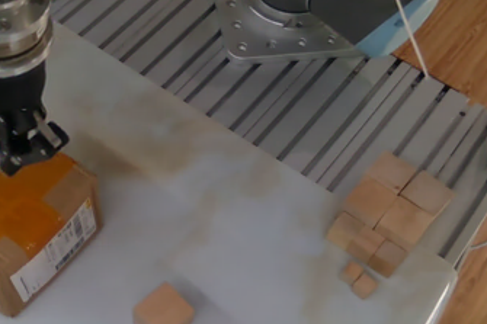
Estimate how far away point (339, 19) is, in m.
0.903
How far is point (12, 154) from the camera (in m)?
0.614
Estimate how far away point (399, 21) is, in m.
0.847
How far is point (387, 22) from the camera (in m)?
0.855
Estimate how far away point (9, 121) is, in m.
0.567
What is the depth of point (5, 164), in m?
0.641
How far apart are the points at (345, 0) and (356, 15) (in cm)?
2.4
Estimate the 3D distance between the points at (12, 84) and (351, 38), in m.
0.563
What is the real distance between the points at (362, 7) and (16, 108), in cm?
51.8
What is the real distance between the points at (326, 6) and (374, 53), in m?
0.090
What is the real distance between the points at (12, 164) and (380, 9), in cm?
51.4
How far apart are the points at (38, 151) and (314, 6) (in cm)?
52.8
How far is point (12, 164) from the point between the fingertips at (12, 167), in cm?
2.1
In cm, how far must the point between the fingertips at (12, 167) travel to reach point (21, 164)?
2.4
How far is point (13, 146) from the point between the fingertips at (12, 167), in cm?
6.0
